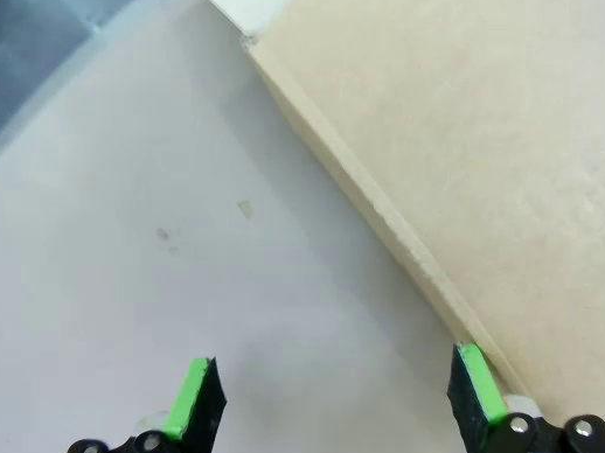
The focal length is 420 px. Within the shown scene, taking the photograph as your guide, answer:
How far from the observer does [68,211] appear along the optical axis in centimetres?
28.5

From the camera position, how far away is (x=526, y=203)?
0.438ft

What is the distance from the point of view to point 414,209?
144 millimetres

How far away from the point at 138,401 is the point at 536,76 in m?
0.288

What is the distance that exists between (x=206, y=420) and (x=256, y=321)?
12.8cm

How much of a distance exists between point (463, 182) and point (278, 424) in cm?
17.9

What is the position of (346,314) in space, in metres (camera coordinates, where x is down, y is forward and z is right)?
(0.051, 0.239, 0.025)

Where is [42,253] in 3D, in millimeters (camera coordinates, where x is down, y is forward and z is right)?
(20, 284, -200)

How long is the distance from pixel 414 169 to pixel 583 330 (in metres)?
0.085

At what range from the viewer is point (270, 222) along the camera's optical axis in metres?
0.255

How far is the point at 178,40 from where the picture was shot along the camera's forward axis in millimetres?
289

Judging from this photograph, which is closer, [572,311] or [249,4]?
[572,311]

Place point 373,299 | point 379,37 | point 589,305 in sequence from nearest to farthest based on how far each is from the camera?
point 589,305, point 379,37, point 373,299

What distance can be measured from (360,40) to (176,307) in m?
0.191

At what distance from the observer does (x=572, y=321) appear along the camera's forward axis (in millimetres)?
126

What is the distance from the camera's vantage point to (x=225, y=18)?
28.4 cm

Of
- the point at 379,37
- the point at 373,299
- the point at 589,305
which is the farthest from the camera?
the point at 373,299

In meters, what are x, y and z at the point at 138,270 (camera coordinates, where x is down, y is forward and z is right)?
(0.029, 0.266, -0.109)

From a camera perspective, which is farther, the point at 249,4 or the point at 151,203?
the point at 151,203

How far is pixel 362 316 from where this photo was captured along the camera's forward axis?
9.35 inches

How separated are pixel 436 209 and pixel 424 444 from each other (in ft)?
0.512

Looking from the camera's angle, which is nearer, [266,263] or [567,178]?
[567,178]

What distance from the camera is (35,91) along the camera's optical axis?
137.6 centimetres
